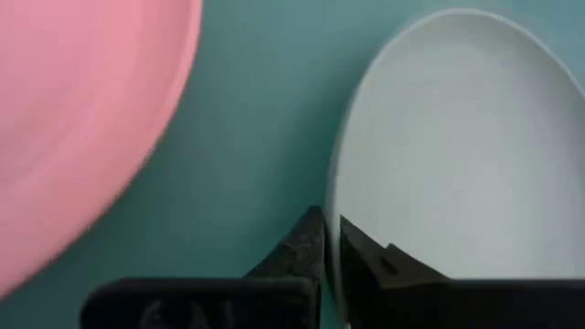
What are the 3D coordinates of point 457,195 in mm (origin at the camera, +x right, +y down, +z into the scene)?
(85, 15, 153)

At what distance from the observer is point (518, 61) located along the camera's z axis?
16.2 cm

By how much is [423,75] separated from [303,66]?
0.06 metres

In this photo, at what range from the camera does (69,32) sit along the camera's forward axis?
3.32 inches

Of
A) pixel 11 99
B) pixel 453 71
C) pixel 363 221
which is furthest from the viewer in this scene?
pixel 453 71

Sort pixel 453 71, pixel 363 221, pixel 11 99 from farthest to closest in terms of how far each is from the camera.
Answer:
1. pixel 453 71
2. pixel 363 221
3. pixel 11 99

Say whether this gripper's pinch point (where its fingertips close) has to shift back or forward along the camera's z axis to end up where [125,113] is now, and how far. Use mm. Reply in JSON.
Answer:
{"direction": "back", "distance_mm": 26}

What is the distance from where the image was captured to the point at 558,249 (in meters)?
0.17

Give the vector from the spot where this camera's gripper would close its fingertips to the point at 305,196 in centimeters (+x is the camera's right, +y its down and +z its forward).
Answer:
(-0.6, -0.7, 0.6)

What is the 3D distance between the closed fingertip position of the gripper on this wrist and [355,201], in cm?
2.0

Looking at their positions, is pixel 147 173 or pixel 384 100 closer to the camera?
pixel 147 173

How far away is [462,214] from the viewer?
154 mm

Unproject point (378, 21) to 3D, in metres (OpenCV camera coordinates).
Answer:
(0.041, -0.070, 0.142)

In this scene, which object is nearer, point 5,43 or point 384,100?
point 5,43

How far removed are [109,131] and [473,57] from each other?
0.17 meters

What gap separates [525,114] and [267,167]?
0.16 m

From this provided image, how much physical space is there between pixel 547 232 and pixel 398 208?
11.0 centimetres

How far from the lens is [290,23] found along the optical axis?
122 mm

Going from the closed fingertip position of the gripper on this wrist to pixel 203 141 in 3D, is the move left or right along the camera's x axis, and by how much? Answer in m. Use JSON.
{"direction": "left", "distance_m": 0.042}

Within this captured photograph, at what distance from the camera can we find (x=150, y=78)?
0.08 m

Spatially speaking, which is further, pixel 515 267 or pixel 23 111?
pixel 515 267

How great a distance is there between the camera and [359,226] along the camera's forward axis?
0.399 feet

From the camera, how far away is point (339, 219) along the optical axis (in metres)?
0.09

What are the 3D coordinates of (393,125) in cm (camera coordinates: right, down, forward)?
(4.6, -1.9, 13.7)

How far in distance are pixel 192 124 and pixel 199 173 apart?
0.055 feet

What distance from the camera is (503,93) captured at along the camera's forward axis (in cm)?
16.4

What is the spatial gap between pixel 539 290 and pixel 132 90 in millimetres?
98
